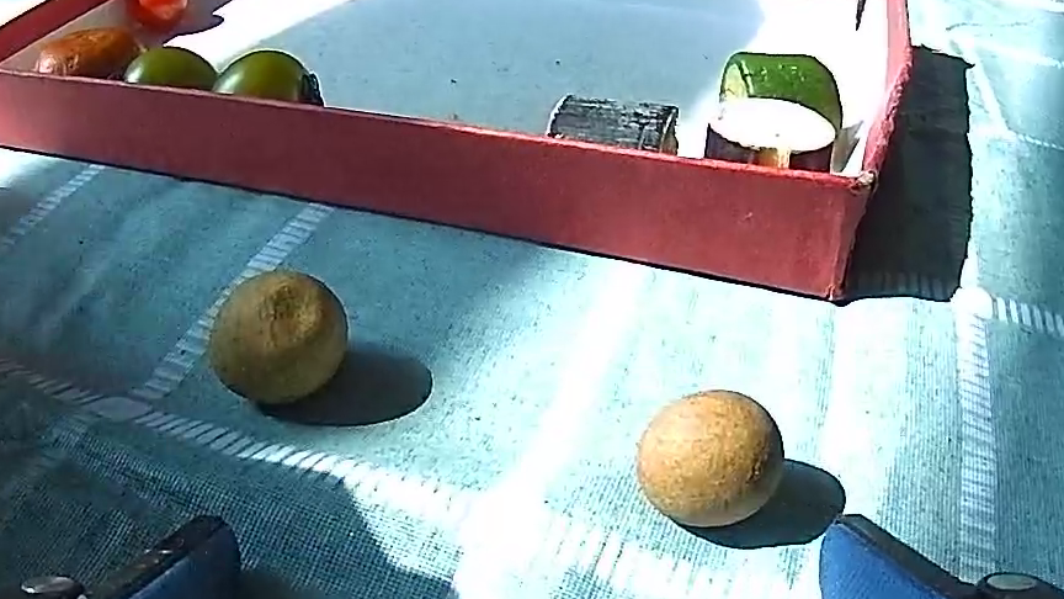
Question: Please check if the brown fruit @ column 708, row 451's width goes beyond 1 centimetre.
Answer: yes

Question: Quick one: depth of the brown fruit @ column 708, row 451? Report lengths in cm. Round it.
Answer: 16

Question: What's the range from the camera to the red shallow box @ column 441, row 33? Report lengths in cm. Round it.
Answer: 36

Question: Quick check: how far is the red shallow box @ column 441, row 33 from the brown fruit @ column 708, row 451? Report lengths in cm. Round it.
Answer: 26

